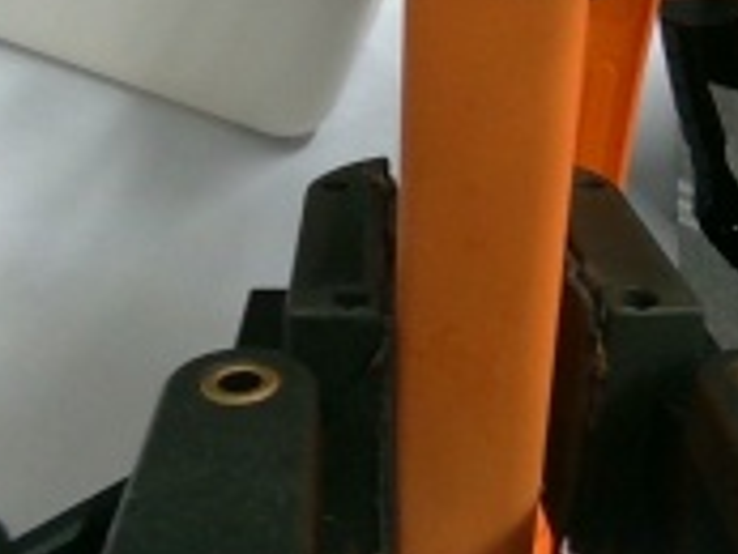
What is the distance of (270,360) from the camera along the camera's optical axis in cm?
7.7

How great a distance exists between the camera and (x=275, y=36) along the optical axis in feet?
0.92

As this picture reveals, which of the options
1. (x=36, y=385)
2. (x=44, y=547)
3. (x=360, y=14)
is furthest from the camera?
(x=360, y=14)

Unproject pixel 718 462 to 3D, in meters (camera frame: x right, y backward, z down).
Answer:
(0.026, -0.071, 0.014)

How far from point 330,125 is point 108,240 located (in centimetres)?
9.7

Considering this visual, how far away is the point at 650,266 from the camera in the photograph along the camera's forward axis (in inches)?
3.45

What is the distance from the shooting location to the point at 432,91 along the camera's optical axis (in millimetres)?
66

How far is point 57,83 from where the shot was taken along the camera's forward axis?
1.015ft

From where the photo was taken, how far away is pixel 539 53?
64 mm

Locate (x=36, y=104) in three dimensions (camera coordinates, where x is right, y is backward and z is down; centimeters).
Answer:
(-10.9, -30.0, -5.7)

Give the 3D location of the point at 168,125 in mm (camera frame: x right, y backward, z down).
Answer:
(-68, -310, -51)

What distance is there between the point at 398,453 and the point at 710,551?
0.03 m

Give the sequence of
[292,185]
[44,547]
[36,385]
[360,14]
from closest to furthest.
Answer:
1. [44,547]
2. [36,385]
3. [360,14]
4. [292,185]

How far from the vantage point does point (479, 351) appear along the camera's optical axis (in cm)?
7.5

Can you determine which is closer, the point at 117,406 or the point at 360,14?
the point at 117,406

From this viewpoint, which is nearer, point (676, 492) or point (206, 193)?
point (676, 492)

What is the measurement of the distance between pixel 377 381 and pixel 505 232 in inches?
0.69

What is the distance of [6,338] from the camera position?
0.798ft

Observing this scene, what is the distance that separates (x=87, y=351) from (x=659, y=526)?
0.19 m

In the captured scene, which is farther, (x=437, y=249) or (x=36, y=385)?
(x=36, y=385)

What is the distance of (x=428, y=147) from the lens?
2.68 inches

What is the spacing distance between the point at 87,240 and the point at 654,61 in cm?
26.2

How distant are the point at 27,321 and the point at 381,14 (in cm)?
20.9
